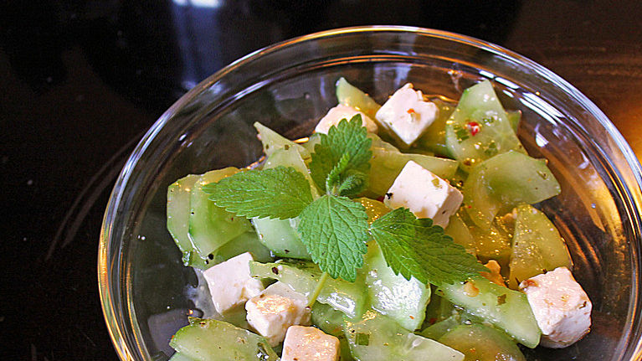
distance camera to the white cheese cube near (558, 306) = 34.4 cm
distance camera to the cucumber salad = 35.2 cm
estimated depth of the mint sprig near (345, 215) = 34.6 cm
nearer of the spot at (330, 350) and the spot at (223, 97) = The spot at (330, 350)
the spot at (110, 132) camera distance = 44.2 cm
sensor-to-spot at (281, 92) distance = 42.5 cm
